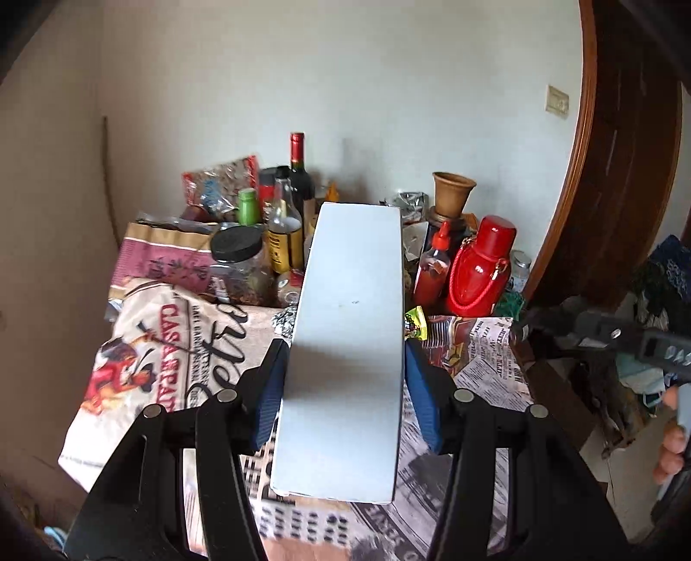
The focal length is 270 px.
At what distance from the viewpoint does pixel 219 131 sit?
51.4 cm

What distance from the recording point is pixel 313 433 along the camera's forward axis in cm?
9.2

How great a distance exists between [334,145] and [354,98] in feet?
0.397

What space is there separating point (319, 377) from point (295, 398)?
0.013 metres

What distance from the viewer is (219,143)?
532 millimetres

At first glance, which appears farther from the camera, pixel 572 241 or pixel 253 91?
pixel 572 241

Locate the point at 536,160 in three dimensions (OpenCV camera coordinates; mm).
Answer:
(518, -319, 533)

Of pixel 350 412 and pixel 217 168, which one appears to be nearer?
pixel 350 412

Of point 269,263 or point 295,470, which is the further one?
point 269,263

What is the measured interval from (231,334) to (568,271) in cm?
176.5

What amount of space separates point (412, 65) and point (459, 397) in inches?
24.57

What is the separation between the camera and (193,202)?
1.971 ft

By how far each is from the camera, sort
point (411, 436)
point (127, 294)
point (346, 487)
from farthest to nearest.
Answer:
point (127, 294)
point (411, 436)
point (346, 487)

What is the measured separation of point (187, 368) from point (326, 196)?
407 millimetres

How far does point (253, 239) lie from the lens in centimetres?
39.4

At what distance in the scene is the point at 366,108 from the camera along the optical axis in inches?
19.65

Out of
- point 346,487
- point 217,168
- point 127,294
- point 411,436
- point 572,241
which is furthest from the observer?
point 572,241

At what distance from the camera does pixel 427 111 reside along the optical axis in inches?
19.52

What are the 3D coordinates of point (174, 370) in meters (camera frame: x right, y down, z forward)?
(-0.277, 0.150, 0.349)

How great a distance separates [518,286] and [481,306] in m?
0.417

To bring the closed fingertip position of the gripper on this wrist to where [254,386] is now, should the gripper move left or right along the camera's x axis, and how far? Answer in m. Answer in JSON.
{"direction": "left", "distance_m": 0.029}

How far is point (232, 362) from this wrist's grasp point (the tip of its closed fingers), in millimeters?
320

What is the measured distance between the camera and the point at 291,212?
461 mm

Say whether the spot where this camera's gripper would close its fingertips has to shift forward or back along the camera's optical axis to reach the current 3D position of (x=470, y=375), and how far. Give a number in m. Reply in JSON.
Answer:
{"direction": "forward", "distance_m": 0.227}

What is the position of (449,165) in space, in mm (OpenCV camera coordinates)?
(252, -274, 572)

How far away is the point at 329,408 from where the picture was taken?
0.313 ft

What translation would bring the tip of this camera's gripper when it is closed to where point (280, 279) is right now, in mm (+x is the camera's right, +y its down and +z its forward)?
(-117, -33, 345)
